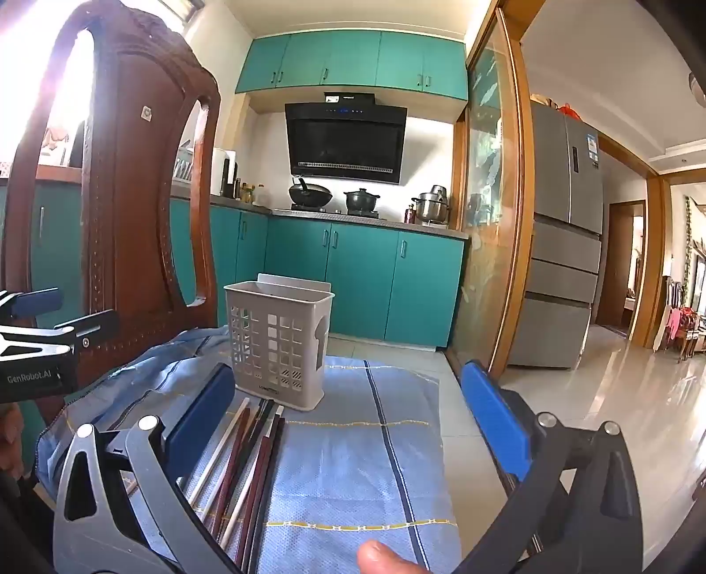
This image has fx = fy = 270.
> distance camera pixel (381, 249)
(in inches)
Somewhere near 64.9 in.
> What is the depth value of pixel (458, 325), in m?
Estimated at 1.591 m.
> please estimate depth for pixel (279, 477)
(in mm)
The camera is 218 mm from pixel (279, 477).
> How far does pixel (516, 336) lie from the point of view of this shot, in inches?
Roughly 57.6 in.
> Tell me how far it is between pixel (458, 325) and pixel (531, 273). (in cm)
57.3 cm or so.
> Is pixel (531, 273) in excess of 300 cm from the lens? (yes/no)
no
